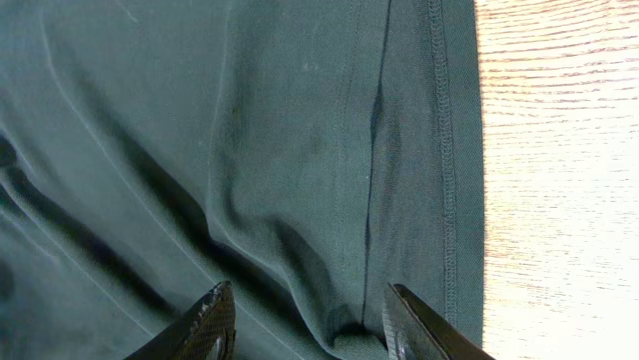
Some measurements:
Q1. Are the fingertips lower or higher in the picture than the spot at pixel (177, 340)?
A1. higher

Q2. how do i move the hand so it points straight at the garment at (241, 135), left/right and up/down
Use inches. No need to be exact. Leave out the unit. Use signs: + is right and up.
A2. [-2, 0]

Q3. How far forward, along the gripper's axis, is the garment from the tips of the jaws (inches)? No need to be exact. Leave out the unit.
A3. 5

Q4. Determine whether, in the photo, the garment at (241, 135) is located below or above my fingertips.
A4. above

